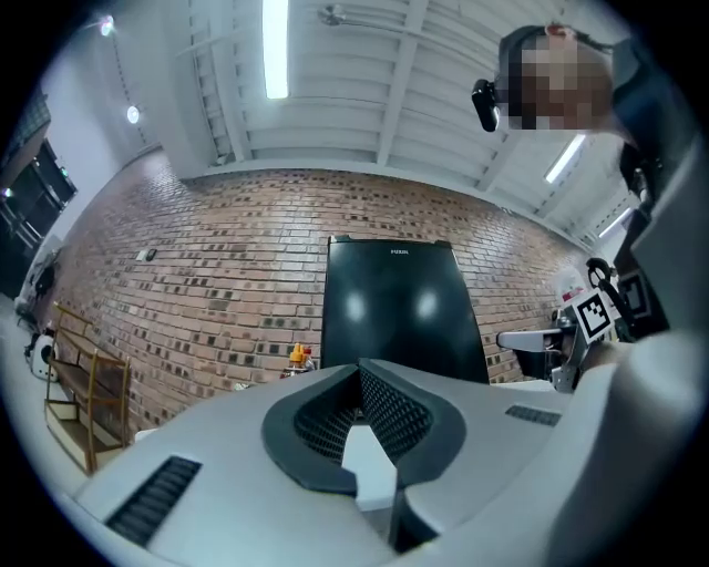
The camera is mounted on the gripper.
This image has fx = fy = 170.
- Quick one: depth of the spot at pixel (206, 309)?
A. 199 mm B. 367 mm C. 678 mm
- C
- Quick one: depth of the spot at pixel (479, 296)?
A. 657 mm B. 928 mm C. 1311 mm D. 1853 mm
- B
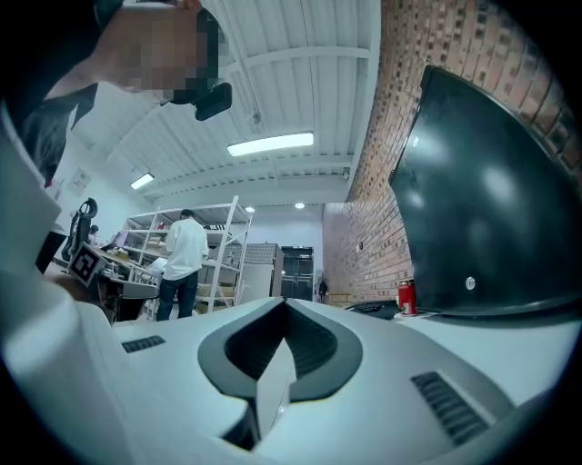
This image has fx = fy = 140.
- Quick one: depth of the spot at pixel (172, 176)?
A. 2630 mm B. 318 mm C. 1300 mm D. 642 mm
- A
- Quick one: depth of the spot at pixel (348, 252)?
A. 1093 mm B. 2271 mm C. 758 mm D. 1575 mm
- B
